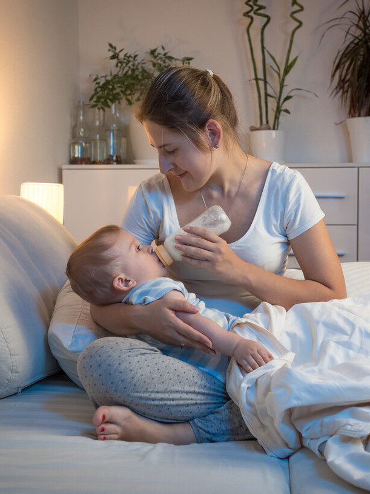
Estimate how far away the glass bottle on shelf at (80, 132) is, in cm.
326.2
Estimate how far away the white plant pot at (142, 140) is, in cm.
321.7
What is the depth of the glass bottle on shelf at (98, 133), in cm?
323.6
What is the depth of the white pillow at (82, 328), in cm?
125.7
